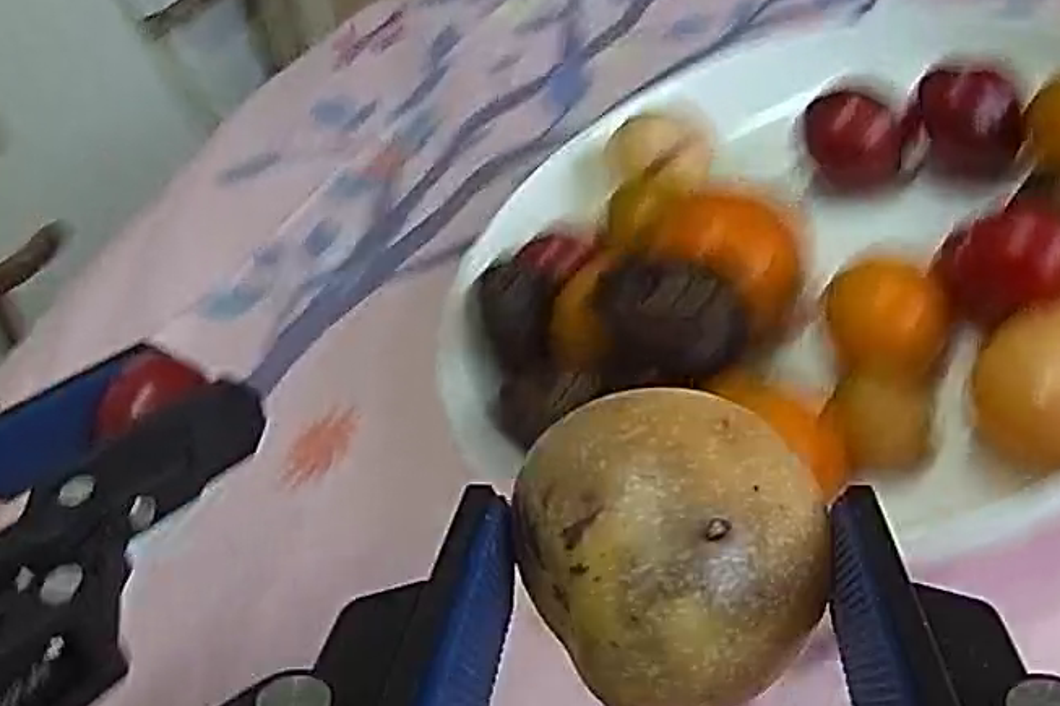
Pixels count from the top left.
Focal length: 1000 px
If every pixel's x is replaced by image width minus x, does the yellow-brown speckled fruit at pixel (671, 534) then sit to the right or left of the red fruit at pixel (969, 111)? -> right
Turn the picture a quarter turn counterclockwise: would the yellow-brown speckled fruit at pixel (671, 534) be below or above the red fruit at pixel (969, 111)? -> below
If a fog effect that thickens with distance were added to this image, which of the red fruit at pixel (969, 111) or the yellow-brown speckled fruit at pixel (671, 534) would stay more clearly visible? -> the yellow-brown speckled fruit
